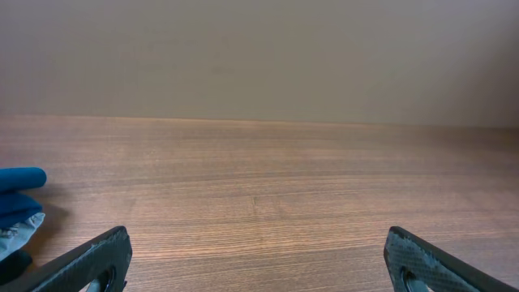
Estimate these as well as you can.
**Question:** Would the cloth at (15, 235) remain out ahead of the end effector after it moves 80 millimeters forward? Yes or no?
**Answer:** Yes.

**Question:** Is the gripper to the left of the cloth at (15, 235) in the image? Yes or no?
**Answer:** No.

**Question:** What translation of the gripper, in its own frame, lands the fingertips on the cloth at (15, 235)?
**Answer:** 249 millimeters left, 125 millimeters down, 127 millimeters forward.

